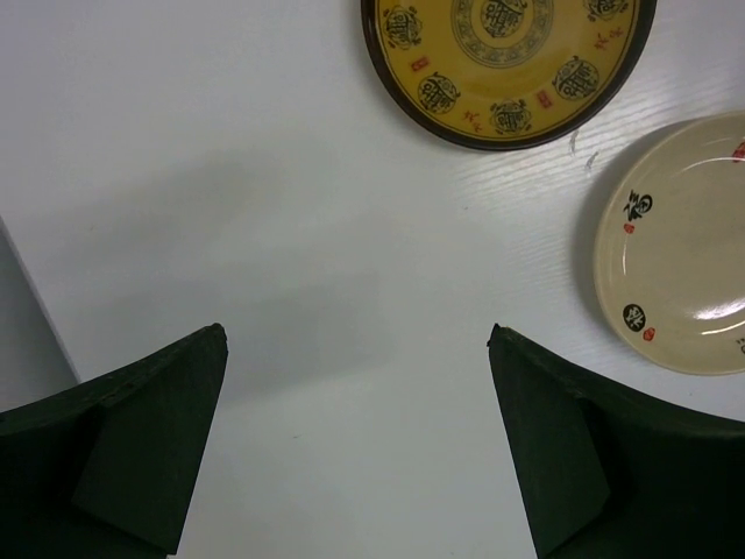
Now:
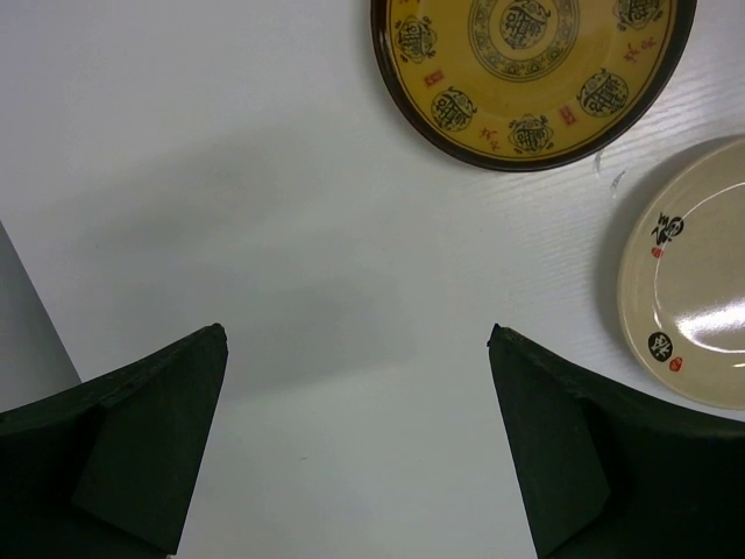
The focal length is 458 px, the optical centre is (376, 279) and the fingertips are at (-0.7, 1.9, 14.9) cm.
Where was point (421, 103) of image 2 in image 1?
[409, 86]
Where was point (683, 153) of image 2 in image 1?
[651, 134]
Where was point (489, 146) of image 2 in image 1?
[472, 127]
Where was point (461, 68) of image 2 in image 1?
[445, 55]
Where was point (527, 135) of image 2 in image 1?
[507, 118]
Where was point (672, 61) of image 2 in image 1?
[637, 47]
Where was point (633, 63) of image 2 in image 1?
[603, 51]
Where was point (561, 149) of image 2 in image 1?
[539, 130]
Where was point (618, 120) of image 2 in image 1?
[590, 103]
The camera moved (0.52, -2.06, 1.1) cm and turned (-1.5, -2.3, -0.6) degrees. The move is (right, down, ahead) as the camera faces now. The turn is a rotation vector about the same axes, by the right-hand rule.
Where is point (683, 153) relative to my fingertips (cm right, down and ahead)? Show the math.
Match in image 1: (651, 134)
Lens distortion: small
With the camera's turn undone = (651, 134) rotated by (1.5, 2.3, 0.6) degrees = (681, 120)
Parallax in y = 120 - 153 = -33 px
Pixels from centre = 120 - 279 = -159 px
Depth = (focal length * move down - pixels from centre * move ahead) / parallax = (458 * (-2.06) - (-159) * 1.1) / (-33) = (-943.48 - (-174.9)) / (-33) = -768.58 / (-33) = 23.3 cm
Right of the camera ≈ 15.8 cm
Down from the camera ≈ -6.5 cm
From the fingertips = (right, down, depth) - fingertips = (15.8, -6.5, 23.3) - (-0.7, 1.9, 14.9) = (16.5, -8.4, 8.4) cm
Between the fingers? no
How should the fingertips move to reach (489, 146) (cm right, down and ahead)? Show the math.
Match in image 1: (472, 127)
Lens distortion: small
With the camera's turn undone = (472, 127) rotated by (1.5, 2.3, 0.6) degrees = (494, 113)
Parallax in y = 113 - 146 = -33 px
Pixels from centre = 113 - 279 = -166 px
Depth = (focal length * move down - pixels from centre * move ahead) / parallax = (458 * (-2.06) - (-166) * 1.1) / (-33) = (-943.48 - (-182.6)) / (-33) = -760.88 / (-33) = 23.1 cm
Right of the camera = (x - centre x) * depth / focal length = (489 - 376) * 23.1 / 458 = 5.7 cm
Down from the camera = (y - centre y) * depth / focal length = (146 - 279) * 23.1 / 458 = -6.7 cm
From the fingertips = (right, down, depth) - fingertips = (5.7, -6.7, 23.1) - (-0.7, 1.9, 14.9) = (6.4, -8.6, 8.2) cm
Between the fingers? no
